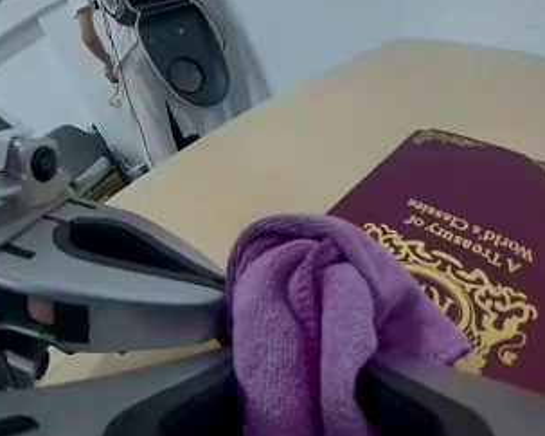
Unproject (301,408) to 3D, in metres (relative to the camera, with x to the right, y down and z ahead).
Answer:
(0.008, 0.058, 0.073)

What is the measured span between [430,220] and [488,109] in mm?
273

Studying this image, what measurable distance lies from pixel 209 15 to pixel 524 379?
1583 mm

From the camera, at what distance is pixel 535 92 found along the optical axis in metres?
0.27

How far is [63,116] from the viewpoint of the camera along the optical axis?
1.71 meters

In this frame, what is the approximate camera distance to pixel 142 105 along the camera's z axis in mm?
1255

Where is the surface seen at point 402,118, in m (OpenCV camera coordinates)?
(0.164, -0.129, 0.310)

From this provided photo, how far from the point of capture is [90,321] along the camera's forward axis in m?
0.09

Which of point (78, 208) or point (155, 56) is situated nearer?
point (78, 208)

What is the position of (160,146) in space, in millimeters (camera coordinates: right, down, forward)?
(-600, -377, 1384)

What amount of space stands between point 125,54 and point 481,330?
1582mm

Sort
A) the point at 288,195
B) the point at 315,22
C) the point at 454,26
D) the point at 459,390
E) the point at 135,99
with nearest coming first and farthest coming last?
the point at 459,390 → the point at 288,195 → the point at 454,26 → the point at 315,22 → the point at 135,99

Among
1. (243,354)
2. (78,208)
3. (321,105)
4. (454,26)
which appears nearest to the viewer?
(243,354)

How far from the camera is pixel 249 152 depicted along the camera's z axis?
35.2 centimetres

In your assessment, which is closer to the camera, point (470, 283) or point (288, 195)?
point (470, 283)

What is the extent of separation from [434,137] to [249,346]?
206 millimetres

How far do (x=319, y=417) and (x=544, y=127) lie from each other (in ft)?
1.26

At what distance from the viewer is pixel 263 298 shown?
0.315 ft

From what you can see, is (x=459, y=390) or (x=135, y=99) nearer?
(x=459, y=390)

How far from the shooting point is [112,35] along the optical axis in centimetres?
112.2

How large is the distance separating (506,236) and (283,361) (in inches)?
5.31

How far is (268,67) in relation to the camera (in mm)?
1095

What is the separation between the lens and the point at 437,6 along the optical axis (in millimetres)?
482
